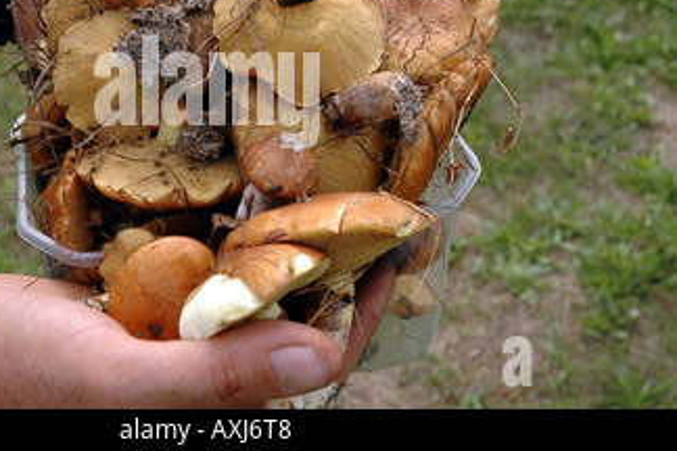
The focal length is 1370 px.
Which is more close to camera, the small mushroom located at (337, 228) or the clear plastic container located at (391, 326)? the small mushroom
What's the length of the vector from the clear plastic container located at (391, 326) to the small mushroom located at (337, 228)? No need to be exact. roughly 138 millimetres
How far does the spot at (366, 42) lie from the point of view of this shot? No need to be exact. roughly 554 millimetres
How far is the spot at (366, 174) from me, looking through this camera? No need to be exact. roughly 547 millimetres
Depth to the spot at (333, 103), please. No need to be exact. roughly 545 millimetres
